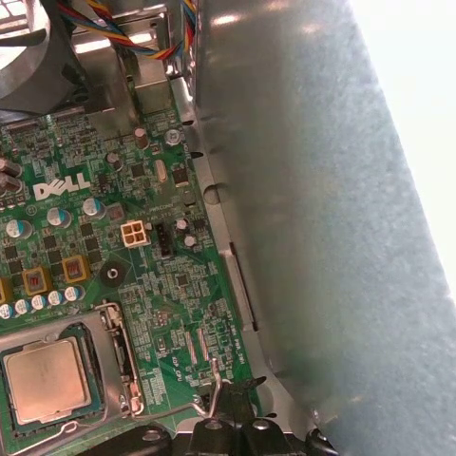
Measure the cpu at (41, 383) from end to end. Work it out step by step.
True size ≈ 3.3 cm
Edges: (9, 392), (84, 373)
Size in the image = √((84 − 9)² + (392 − 373)²) = 77 px
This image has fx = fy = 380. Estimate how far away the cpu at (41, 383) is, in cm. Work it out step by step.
Depth = focal length × true size / size in the image = 380 × 3.3 / 77 = 16.3 cm
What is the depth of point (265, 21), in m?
0.065
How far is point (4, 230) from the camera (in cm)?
17.4
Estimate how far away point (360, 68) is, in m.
0.040
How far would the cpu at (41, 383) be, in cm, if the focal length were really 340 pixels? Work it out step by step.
Depth = focal length × true size / size in the image = 340 × 3.3 / 77 = 14.6 cm
